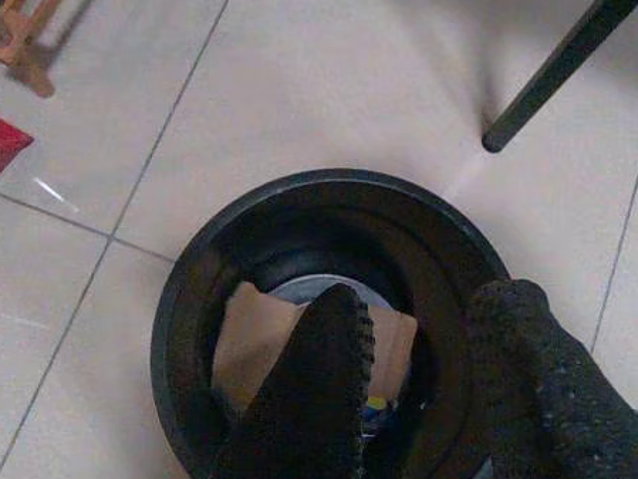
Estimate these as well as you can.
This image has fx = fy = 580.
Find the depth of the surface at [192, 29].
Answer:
667 millimeters
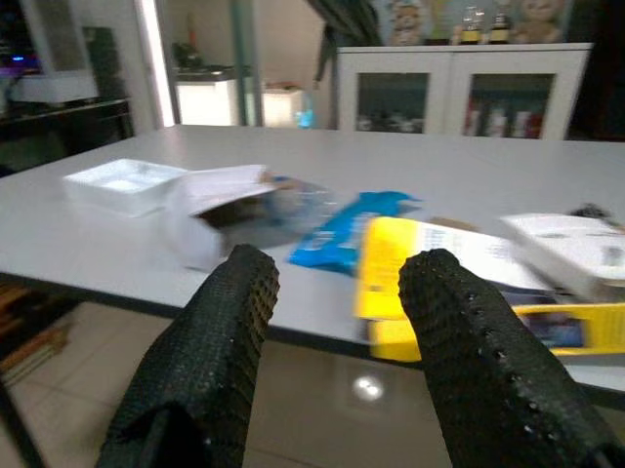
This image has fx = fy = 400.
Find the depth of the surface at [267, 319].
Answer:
94 millimeters
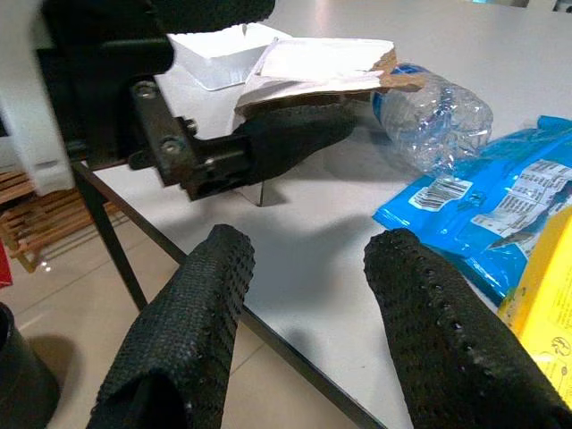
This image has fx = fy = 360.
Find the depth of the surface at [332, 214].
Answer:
196 millimeters
